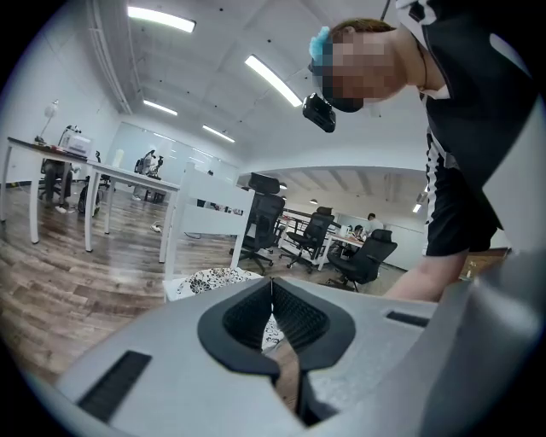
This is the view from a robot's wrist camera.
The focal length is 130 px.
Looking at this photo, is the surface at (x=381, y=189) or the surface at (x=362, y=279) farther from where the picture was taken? The surface at (x=381, y=189)
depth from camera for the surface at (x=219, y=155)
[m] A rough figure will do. 4.9m
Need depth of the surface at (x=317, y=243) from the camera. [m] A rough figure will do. 2.1m
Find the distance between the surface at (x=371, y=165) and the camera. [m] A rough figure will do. 1.9m
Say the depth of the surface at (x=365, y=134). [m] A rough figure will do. 2.0m
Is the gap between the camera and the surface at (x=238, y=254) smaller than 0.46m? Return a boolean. False
